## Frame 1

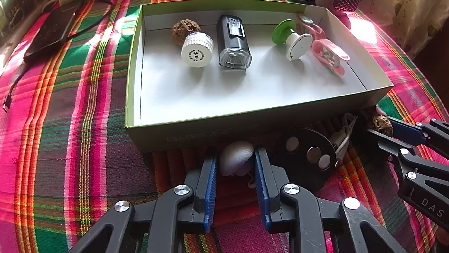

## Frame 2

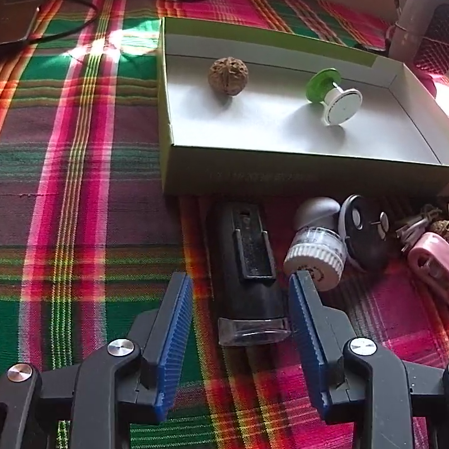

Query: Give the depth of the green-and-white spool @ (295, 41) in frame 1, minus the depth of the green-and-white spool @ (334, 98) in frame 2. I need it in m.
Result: -0.057 meters
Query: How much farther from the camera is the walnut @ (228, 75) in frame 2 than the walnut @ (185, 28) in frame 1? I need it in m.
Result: 0.052 meters
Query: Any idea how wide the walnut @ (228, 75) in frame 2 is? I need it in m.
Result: 0.028 meters
